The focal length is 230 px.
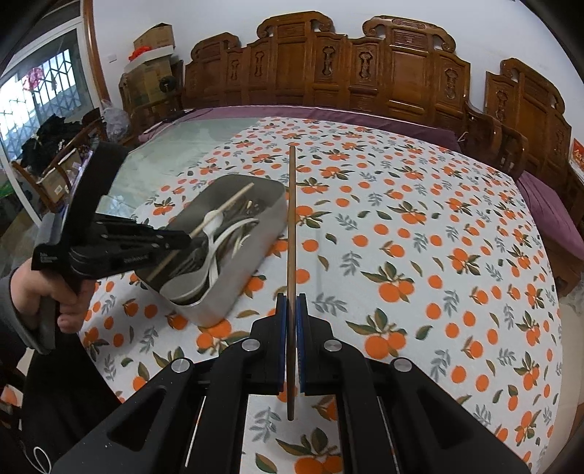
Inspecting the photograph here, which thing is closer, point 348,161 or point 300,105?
point 348,161

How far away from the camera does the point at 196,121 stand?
821 mm

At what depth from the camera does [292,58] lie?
1031 mm

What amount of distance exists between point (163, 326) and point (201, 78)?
1.95 meters

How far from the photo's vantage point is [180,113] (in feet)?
4.78

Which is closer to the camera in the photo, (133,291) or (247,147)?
(133,291)

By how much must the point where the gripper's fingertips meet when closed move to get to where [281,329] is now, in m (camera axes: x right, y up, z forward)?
(-0.005, 0.002, -0.040)

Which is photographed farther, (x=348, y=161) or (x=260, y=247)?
(x=348, y=161)

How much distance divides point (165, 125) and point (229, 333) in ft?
5.44

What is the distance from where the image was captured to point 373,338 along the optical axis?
0.20 meters

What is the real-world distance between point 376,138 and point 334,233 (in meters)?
0.38

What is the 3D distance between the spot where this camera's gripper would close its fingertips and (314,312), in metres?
0.11

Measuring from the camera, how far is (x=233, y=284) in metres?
0.23

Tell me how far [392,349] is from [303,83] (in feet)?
4.67

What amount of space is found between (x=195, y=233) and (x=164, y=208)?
18.0 cm

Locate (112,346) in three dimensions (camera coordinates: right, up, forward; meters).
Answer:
(-0.234, -0.133, 0.203)

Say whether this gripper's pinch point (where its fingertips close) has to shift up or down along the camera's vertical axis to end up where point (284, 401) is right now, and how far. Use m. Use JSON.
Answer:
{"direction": "down", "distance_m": 0.106}

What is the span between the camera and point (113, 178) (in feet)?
0.41

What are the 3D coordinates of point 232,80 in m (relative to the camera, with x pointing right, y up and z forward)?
(-0.424, 1.217, 1.276)

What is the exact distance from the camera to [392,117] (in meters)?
0.97

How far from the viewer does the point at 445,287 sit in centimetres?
23.0

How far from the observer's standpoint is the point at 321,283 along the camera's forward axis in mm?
254

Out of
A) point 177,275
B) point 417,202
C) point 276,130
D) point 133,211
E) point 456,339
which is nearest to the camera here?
point 456,339

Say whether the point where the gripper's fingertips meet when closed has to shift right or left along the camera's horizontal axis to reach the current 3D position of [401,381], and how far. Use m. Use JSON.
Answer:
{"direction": "right", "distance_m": 0.034}

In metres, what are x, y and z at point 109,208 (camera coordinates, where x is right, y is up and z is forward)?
(-0.471, 0.098, 0.438)

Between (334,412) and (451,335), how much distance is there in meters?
0.15

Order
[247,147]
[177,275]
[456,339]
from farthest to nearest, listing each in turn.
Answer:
[247,147], [177,275], [456,339]
